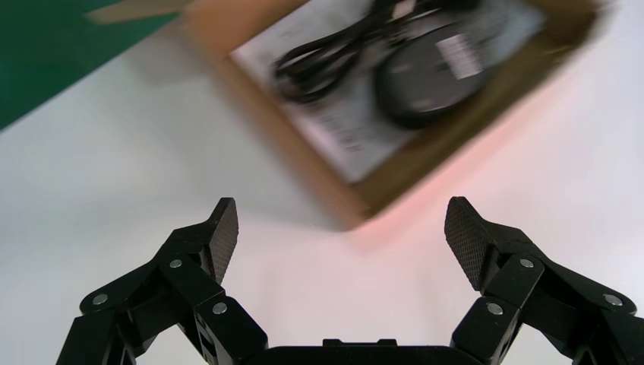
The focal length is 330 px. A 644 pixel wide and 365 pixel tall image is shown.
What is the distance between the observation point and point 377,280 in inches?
9.52

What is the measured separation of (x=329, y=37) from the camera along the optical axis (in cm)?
28.1

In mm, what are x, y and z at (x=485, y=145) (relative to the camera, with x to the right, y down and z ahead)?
(134, -34, 271)

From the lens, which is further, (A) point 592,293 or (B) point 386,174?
(B) point 386,174

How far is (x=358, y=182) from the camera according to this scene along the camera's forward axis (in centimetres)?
26.8

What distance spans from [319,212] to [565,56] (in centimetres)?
25.6

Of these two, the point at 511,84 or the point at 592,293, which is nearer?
the point at 592,293

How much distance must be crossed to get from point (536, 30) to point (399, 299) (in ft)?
0.874

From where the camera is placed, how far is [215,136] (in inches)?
10.24

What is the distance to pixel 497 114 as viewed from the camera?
27.8 cm

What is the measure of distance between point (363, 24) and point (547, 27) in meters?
0.168

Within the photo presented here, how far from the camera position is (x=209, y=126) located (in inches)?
10.30

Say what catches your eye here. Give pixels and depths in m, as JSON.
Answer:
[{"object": "box", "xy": [402, 175], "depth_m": 0.269}]

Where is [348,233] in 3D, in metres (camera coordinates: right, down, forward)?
(0.020, 0.035, 0.249)

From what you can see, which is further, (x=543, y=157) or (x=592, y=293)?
(x=543, y=157)

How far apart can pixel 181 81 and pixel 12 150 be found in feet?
0.440

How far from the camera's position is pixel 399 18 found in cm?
28.9

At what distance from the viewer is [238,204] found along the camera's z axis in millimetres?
248
